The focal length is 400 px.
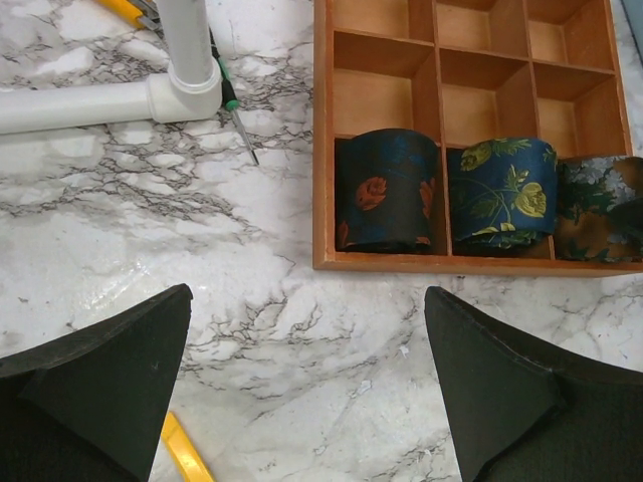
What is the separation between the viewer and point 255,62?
323 millimetres

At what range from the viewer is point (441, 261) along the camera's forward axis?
0.889 ft

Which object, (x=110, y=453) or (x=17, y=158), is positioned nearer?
(x=110, y=453)

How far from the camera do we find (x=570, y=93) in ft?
1.192

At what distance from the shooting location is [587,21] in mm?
366

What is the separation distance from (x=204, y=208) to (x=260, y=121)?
0.084 meters

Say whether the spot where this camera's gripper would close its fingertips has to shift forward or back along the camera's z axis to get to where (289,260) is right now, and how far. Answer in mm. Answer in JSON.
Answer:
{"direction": "forward", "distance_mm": 150}

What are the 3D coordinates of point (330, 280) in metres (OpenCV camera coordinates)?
(0.004, 0.027, 0.303)

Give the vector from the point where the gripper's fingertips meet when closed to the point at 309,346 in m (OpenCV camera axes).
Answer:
(-0.004, 0.056, 0.142)

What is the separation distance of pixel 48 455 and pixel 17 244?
0.250 m

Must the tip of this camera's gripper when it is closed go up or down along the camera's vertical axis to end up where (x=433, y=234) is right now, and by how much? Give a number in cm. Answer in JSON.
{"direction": "up", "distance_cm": 2.7}

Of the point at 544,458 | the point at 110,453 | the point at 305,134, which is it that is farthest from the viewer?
the point at 305,134

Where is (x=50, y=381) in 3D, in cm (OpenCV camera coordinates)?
(-5.1, 2.5, 7.3)

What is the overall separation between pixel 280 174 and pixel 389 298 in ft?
0.426

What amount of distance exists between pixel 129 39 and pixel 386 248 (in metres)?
0.258

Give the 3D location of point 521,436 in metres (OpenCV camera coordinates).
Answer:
(0.039, 0.038, 0.077)

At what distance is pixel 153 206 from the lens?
0.286 m

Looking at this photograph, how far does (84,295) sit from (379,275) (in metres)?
0.212

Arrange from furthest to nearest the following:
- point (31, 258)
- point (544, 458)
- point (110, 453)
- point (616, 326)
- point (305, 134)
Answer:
point (616, 326)
point (305, 134)
point (31, 258)
point (110, 453)
point (544, 458)

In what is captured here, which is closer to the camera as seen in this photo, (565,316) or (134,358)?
(134,358)

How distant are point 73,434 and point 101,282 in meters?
0.217

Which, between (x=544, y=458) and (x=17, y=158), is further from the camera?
(x=17, y=158)

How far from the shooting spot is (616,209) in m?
0.265

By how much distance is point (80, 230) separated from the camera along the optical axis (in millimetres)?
274

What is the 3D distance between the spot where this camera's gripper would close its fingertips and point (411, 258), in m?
0.134

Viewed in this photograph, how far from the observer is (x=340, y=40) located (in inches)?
11.70

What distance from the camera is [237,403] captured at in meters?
0.274
